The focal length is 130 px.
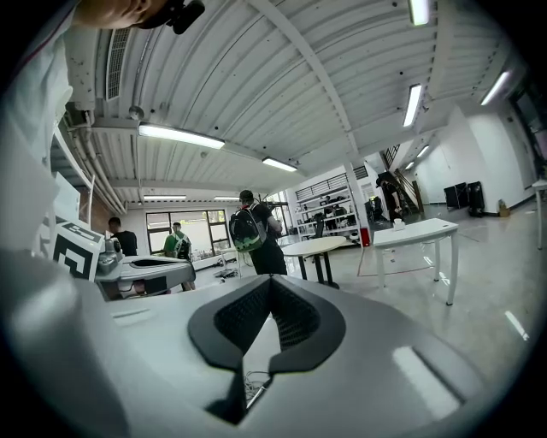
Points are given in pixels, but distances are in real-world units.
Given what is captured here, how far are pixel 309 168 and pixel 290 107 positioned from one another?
2746 mm

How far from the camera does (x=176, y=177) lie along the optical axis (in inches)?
109.93

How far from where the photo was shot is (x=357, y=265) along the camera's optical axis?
2120mm

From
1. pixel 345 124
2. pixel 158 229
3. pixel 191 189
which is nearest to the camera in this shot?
pixel 345 124

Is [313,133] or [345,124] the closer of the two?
[345,124]

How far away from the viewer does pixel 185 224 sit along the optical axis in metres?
4.70

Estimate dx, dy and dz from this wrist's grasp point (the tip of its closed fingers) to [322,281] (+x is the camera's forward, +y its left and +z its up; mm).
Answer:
(1391, -658, -826)

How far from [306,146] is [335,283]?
295.3 cm

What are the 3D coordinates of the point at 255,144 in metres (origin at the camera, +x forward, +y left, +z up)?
(2.441, 0.338, 1.437)

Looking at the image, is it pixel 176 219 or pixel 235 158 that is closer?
pixel 235 158

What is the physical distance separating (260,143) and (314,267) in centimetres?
293.6

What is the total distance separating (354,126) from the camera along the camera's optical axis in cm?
223.2

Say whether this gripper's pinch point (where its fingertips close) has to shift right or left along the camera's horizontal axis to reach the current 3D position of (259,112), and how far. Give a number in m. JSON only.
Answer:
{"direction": "left", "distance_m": 0.194}

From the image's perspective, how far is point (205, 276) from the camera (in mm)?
3551

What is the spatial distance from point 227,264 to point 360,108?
6079 mm

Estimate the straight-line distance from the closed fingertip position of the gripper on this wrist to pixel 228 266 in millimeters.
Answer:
4980

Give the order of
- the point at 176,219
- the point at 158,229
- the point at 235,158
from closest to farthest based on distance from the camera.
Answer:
the point at 235,158, the point at 158,229, the point at 176,219

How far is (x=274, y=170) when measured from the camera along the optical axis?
3.89 meters

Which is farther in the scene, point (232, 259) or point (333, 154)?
point (232, 259)

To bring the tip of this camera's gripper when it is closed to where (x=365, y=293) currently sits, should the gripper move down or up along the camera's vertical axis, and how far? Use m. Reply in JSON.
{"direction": "down", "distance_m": 0.942}

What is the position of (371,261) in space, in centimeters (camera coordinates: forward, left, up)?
(207.2, -193.1, -92.2)

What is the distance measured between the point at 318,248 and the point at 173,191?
425.4 centimetres

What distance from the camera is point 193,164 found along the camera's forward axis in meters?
2.55

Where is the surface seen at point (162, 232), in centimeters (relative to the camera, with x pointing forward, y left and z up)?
(401.0, 417.2, -68.9)

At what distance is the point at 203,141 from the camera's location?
5.069ft

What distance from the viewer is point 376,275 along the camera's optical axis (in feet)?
5.09

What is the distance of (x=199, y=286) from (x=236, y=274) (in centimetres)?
102.3
